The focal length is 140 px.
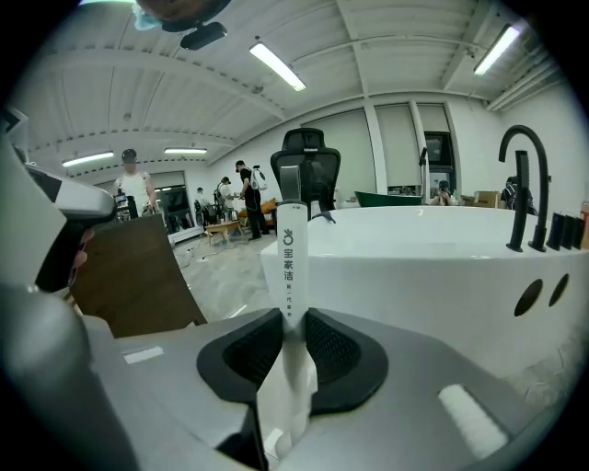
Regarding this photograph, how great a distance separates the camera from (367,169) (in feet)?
8.437

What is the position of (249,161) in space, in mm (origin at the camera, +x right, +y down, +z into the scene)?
(-1334, -2270, 3674)

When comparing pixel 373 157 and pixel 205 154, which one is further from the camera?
pixel 205 154

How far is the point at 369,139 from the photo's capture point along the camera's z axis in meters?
2.329

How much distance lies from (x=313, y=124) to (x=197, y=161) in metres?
4.138

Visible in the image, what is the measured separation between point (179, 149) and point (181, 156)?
139.6 cm

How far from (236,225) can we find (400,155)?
3616 millimetres

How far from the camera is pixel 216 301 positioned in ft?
3.208

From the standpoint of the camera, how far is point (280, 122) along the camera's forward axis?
107.91 inches

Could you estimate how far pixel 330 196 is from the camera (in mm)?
1007

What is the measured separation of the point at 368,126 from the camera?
2188 millimetres

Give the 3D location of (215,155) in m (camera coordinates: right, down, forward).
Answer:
(-2.710, -2.853, 3.941)

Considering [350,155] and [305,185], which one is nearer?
[305,185]

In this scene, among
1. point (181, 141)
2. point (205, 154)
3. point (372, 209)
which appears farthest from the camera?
point (205, 154)

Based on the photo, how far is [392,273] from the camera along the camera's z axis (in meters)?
0.192

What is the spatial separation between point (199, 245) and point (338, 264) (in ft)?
11.771

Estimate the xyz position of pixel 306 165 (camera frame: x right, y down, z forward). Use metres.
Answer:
(0.077, -0.479, 0.841)

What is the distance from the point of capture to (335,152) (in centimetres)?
86.1

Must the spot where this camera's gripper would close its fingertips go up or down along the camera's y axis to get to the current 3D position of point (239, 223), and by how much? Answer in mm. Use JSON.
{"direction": "up", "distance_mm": 359}

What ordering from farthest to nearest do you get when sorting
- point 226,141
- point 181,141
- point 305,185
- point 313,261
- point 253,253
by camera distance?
point 226,141, point 181,141, point 253,253, point 305,185, point 313,261

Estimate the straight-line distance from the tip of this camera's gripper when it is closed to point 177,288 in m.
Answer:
0.686

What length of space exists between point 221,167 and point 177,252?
3257 millimetres

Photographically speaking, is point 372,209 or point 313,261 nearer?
point 313,261

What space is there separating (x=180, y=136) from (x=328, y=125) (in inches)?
133.90

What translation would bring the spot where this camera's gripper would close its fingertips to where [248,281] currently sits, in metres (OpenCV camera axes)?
(-0.423, 0.353, 1.117)

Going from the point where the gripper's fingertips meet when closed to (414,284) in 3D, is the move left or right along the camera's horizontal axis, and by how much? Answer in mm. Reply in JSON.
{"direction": "right", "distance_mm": 200}

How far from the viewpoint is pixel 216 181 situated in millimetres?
4534
